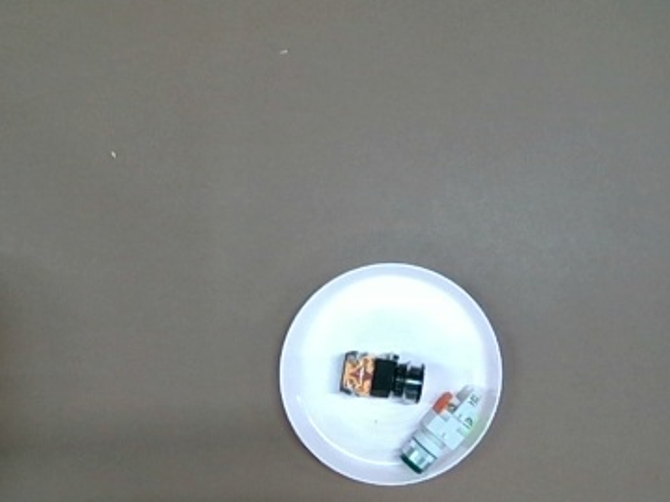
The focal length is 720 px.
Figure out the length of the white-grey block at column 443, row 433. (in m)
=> Approximately 0.083 m.
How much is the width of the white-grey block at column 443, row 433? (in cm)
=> Approximately 3.8 cm.
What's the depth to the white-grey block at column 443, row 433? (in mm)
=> Approximately 583 mm.
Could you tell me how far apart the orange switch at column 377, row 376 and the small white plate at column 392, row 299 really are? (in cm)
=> Approximately 6.9 cm.
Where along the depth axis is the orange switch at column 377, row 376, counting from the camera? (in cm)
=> Approximately 58.8 cm.
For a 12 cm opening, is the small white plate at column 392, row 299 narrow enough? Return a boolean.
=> False
